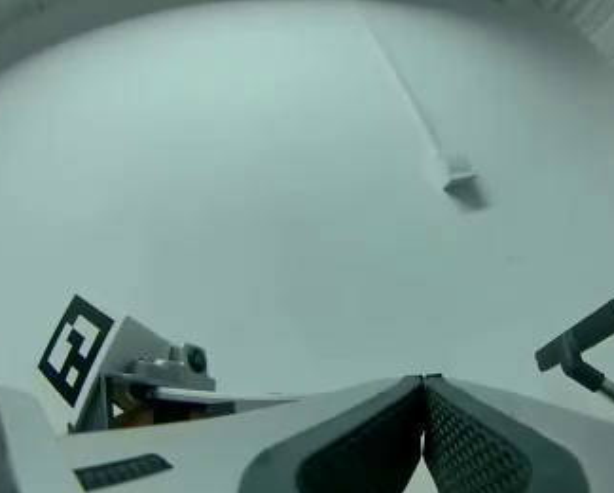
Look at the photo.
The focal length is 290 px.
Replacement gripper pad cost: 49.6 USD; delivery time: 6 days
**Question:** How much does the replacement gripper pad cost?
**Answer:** 49.6 USD

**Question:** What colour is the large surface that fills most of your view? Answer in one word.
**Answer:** White

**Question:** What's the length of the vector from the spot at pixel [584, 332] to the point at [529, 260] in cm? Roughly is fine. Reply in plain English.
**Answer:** The distance of the spot at pixel [584, 332] from the point at [529, 260] is about 30cm.

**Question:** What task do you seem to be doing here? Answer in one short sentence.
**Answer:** The task isn't clear, but the gripper is closed and facing a mostly bare white surface.

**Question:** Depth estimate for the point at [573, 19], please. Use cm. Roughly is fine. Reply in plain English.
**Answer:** From the viewpoint of this photo, the point at [573, 19] is 115cm away.

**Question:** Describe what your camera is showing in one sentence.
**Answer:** A closed gripper with textured dark fingers faces a plain white surface with a small white box and cable strip on it, with a black-and-white square marker and a camera-like device at the lower left and a dark bar-shaped object at the right.

